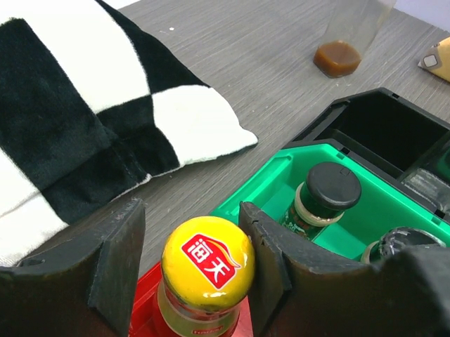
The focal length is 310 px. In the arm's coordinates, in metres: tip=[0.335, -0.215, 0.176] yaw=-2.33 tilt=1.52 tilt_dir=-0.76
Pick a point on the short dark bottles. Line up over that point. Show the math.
Short dark bottles: at (323, 200)
Where the gripper would land: (187, 295)
Offset right in the image ≈ 0.096 m
Offset up in the image ≈ 0.038 m
Image right, in the arm's axes = (cos(yaw), sin(yaw)) = (cos(-2.33), sin(-2.33)) = (-0.688, -0.725)
Image up, in the arm's axes = (-sin(yaw), cos(yaw)) = (0.725, -0.688)
Move = offset right × image right + offset up × image up = 0.096 × (-0.688, -0.725) + 0.038 × (0.725, -0.688) = (-0.038, -0.096) m
New position = tip + move = (0.335, -0.215) + (-0.038, -0.096) = (0.297, -0.311) m
Distance to move = √((-0.038)² + (-0.096)²) = 0.103 m
Lined up already (within 0.02 m)? 0.103 ≥ 0.02, so no
